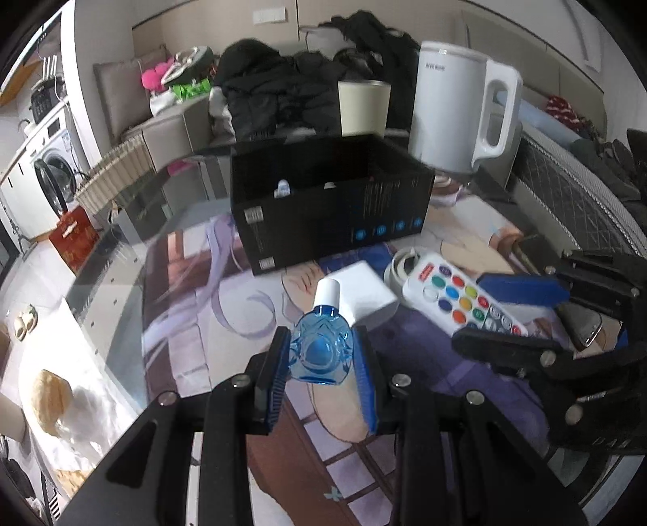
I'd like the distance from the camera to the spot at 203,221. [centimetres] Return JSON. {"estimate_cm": 28.0}
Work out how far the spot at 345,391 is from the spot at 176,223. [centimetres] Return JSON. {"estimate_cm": 28.6}
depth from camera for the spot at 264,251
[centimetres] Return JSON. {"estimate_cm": 19.9}
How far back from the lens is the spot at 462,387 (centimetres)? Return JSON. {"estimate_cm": 14.0}
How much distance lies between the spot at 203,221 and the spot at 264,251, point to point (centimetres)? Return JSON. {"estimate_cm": 13.7}
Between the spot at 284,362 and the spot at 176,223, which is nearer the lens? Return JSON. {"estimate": "spot at 284,362"}
